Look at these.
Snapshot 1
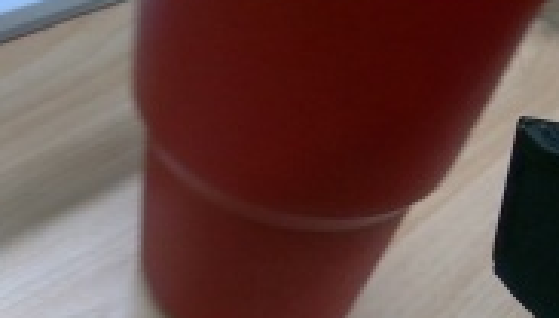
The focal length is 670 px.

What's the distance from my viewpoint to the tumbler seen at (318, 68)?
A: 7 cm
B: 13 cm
B: 13 cm
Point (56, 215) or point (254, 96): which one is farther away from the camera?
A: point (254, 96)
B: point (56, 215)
B: point (56, 215)
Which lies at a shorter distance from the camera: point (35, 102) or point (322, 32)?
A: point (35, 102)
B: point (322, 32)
B: point (322, 32)
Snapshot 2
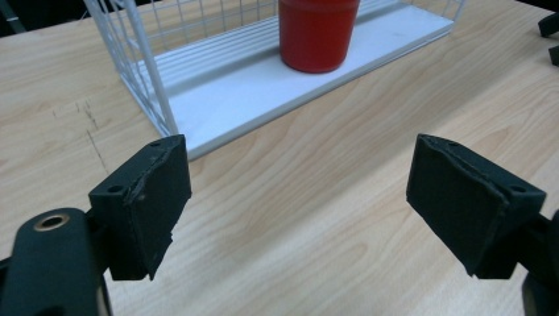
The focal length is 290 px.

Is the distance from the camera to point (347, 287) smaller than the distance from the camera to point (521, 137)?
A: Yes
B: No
A: Yes
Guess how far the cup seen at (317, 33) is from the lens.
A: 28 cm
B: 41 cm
A: 28 cm
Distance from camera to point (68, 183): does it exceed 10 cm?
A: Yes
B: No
A: Yes
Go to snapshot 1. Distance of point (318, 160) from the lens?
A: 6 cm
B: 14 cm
B: 14 cm
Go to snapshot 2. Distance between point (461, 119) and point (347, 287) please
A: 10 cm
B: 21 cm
B: 21 cm
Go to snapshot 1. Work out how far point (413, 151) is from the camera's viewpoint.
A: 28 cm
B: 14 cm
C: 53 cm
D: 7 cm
B: 14 cm
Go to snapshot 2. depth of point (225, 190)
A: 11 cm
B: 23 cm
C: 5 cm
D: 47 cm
B: 23 cm
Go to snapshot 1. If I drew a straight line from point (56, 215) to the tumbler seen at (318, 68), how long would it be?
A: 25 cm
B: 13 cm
B: 13 cm
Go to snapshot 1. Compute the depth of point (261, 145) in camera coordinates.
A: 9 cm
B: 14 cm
B: 14 cm
